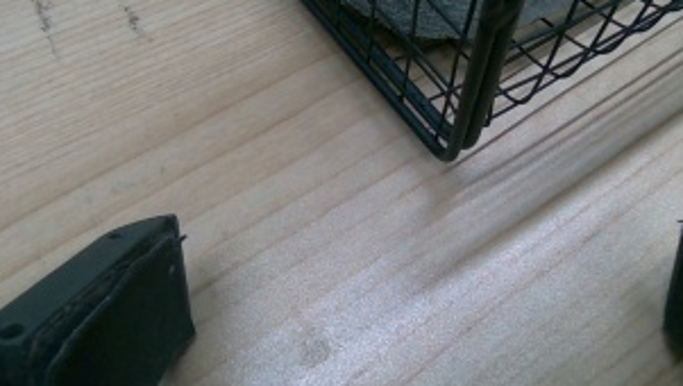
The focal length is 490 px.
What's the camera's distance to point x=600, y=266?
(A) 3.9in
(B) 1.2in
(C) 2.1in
A
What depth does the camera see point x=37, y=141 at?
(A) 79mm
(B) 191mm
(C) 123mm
C
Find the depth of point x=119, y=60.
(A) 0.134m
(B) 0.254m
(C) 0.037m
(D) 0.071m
A
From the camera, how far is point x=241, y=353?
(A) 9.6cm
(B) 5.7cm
A
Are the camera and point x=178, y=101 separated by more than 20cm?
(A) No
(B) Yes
A
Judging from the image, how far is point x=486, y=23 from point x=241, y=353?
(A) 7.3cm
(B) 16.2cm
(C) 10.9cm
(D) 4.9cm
A
